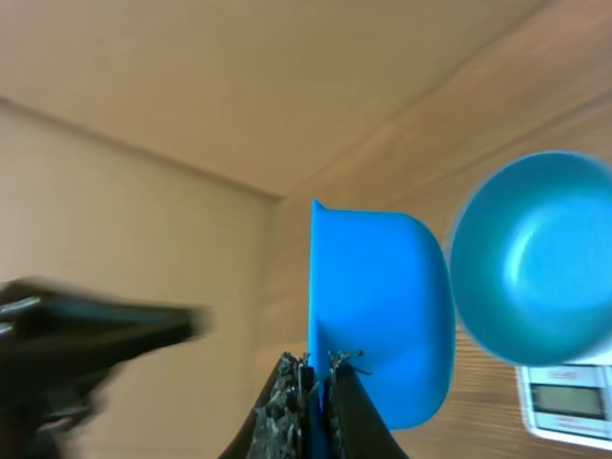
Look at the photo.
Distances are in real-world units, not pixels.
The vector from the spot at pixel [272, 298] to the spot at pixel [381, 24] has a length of 64.8 centimetres.
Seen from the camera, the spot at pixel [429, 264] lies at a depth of 10.4 centimetres.
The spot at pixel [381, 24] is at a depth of 54.4 centimetres.
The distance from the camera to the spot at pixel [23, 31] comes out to 63.4 centimetres.
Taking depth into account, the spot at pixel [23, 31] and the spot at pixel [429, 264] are 76.3 centimetres apart.
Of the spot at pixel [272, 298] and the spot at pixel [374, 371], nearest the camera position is the spot at pixel [374, 371].
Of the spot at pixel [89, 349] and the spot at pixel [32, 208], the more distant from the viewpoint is the spot at pixel [32, 208].
